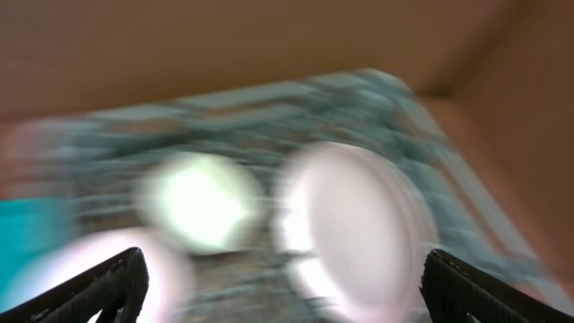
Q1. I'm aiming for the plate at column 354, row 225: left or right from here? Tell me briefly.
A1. Right, judging by the image.

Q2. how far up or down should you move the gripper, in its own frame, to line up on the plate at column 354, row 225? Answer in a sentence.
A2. Move 125 millimetres down.

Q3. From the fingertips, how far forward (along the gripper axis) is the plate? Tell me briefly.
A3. 187 millimetres in the pointing direction.

